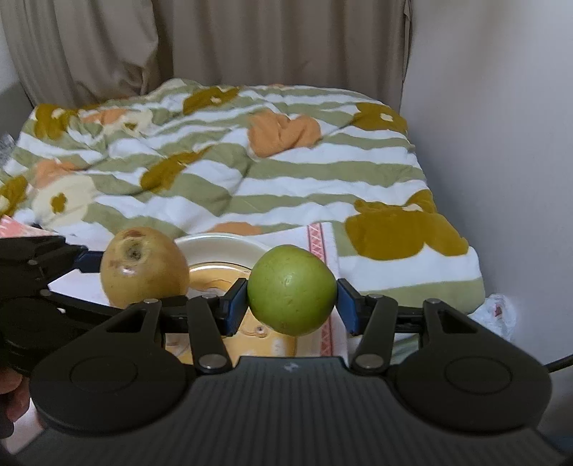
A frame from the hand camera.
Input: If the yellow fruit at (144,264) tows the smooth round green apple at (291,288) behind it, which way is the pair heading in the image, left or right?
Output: left
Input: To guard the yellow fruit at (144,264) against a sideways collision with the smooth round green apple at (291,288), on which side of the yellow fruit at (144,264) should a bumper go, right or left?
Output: right
